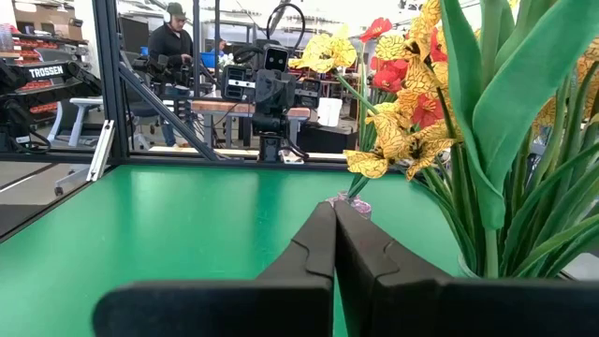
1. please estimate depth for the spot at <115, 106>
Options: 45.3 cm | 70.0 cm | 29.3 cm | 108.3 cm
70.0 cm
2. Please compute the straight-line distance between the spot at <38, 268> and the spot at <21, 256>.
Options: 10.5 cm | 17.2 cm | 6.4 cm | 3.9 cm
3.9 cm
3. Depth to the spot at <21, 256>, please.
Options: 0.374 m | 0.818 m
0.374 m
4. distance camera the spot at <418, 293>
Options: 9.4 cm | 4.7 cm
4.7 cm
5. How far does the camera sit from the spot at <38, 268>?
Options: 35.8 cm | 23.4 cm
35.8 cm
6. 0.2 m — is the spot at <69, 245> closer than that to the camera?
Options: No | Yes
No
